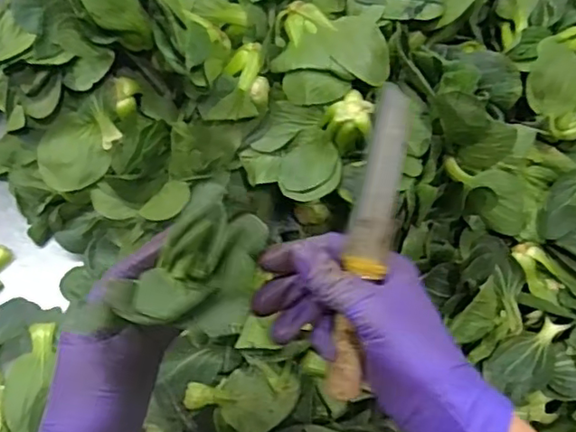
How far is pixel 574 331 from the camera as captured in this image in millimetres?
553

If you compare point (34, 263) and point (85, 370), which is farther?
point (34, 263)

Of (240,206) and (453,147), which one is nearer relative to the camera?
(453,147)

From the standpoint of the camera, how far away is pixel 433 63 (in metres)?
0.538

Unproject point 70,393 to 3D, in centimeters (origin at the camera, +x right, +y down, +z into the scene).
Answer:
(-13.2, 10.8, 35.6)

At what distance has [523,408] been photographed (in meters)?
0.559

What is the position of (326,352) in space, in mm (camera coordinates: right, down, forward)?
(25, 88, 384)

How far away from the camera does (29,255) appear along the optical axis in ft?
2.061

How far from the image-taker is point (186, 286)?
1.172 feet

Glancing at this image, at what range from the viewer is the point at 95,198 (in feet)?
1.902

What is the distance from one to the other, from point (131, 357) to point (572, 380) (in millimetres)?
399

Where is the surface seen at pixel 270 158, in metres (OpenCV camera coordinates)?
(-0.017, -0.055, 0.571)

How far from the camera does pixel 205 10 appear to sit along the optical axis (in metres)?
0.587

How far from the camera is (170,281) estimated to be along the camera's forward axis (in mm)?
357

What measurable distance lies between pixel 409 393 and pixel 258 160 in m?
0.296

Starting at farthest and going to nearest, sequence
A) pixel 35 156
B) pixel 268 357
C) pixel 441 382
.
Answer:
pixel 35 156 → pixel 268 357 → pixel 441 382

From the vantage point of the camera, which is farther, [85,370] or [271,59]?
[271,59]

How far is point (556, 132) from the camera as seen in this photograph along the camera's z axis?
0.577m

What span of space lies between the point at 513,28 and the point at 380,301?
374 mm

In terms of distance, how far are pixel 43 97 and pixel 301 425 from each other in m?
0.382

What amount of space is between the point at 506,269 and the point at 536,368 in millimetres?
93

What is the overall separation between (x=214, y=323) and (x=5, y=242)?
40.0 centimetres

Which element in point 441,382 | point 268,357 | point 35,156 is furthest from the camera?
point 35,156
